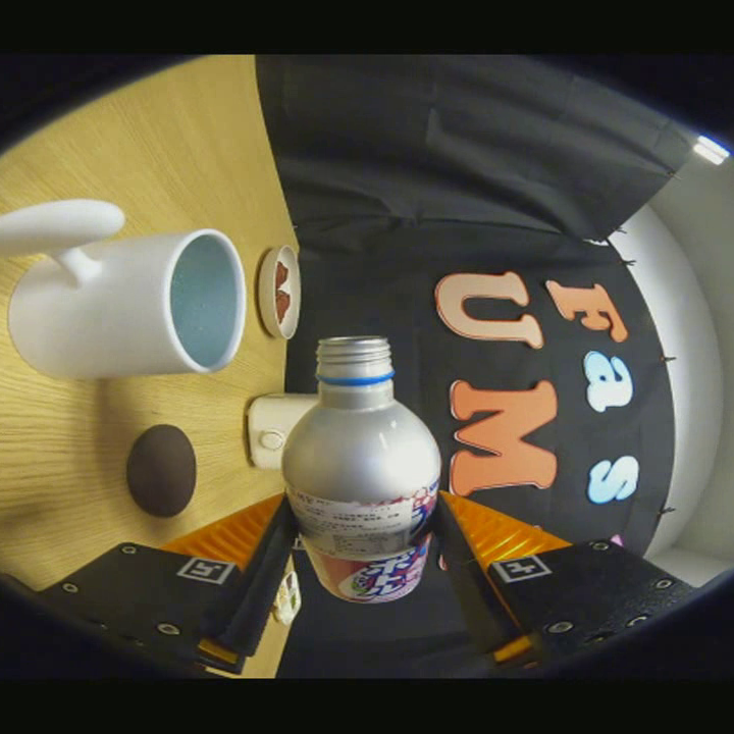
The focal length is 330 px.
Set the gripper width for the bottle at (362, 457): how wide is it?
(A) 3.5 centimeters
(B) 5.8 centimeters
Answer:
(B)
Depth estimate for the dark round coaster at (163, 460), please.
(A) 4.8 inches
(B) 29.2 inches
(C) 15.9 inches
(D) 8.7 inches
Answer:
(D)
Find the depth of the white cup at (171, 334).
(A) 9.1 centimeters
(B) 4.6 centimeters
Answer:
(A)
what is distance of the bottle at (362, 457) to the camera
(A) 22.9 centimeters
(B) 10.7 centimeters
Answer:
(B)
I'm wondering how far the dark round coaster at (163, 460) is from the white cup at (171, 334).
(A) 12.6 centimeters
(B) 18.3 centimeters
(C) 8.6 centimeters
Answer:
(B)
